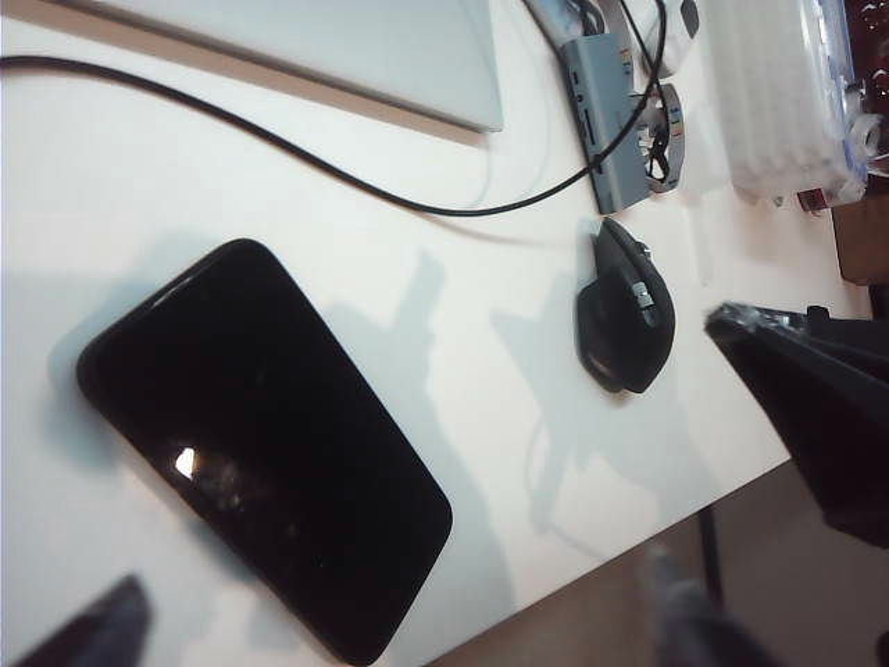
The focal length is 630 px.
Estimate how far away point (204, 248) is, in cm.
22.9
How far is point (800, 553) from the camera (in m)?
2.076
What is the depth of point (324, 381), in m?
0.246
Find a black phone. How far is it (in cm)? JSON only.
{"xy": [227, 381], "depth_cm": 21.5}
